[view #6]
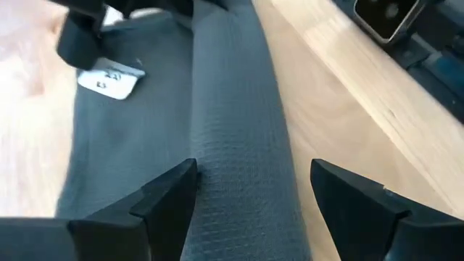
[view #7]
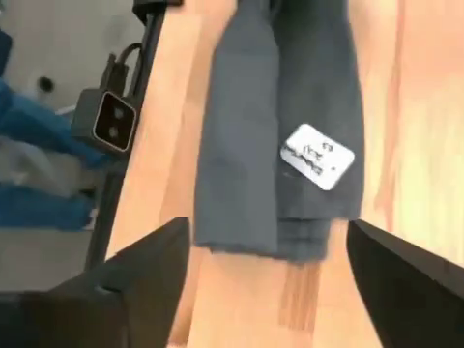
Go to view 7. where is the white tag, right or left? Right.
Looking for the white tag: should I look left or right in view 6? Left.
